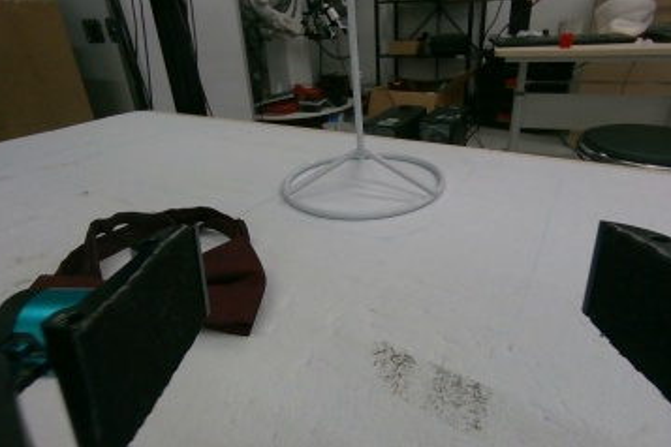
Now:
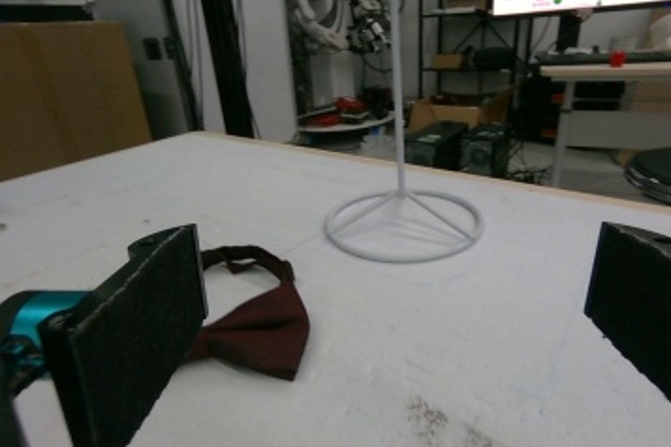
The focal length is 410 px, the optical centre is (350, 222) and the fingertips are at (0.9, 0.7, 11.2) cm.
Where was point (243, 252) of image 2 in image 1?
[193, 215]
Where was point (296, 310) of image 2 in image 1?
[249, 265]
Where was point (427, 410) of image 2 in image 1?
[393, 354]
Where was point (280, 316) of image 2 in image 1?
[232, 270]
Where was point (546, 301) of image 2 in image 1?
[510, 248]
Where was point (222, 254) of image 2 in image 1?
[171, 218]
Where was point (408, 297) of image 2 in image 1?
[370, 250]
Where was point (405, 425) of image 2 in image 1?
[370, 370]
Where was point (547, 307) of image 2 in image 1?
[512, 253]
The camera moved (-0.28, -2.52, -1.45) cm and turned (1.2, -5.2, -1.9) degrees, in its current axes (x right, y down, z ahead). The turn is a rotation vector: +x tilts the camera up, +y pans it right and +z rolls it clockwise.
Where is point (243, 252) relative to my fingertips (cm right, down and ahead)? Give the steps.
Same point in image 1: (193, 215)
Lens distortion: small
With the camera's turn undone = (193, 215) rotated by (-1.2, 5.2, 1.9) degrees = (235, 219)
Shift in y = 219 - 252 = -33 px
Pixels from centre = 219 - 222 = -3 px
Depth = (focal length * move down - pixels from centre * move ahead) / shift = (410 * (-2.52) - (-3) * (-1.45)) / (-33) = (-1033.2 - 4.35) / (-33) = -1037.55 / (-33) = 31.4 cm
Right of the camera = (x - centre x) * depth / focal length = (243 - 350) * 31.4 / 410 = -8.2 cm
Down from the camera = (y - centre y) * depth / focal length = (252 - 222) * 31.4 / 410 = 2.3 cm
From the fingertips = (right, down, depth) - fingertips = (-8.2, 2.3, 31.4) - (0.9, 0.7, 11.2) = (-9.1, 1.6, 20.2) cm
Between the fingers? no
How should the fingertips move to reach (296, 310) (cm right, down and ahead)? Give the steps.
Same point in image 1: (249, 265)
Lens distortion: small
With the camera's turn undone = (249, 265) rotated by (-1.2, 5.2, 1.9) degrees = (286, 270)
Shift in y = 270 - 310 = -40 px
Pixels from centre = 270 - 222 = 48 px
Depth = (focal length * move down - pixels from centre * move ahead) / shift = (410 * (-2.52) - 48 * (-1.45)) / (-40) = (-1033.2 - (-69.6)) / (-40) = -963.6 / (-40) = 24.1 cm
Right of the camera = (x - centre x) * depth / focal length = (296 - 350) * 24.1 / 410 = -3.2 cm
Down from the camera = (y - centre y) * depth / focal length = (310 - 222) * 24.1 / 410 = 5.2 cm
From the fingertips = (right, down, depth) - fingertips = (-3.2, 5.2, 24.1) - (0.9, 0.7, 11.2) = (-4.1, 4.5, 12.9) cm
Between the fingers? no
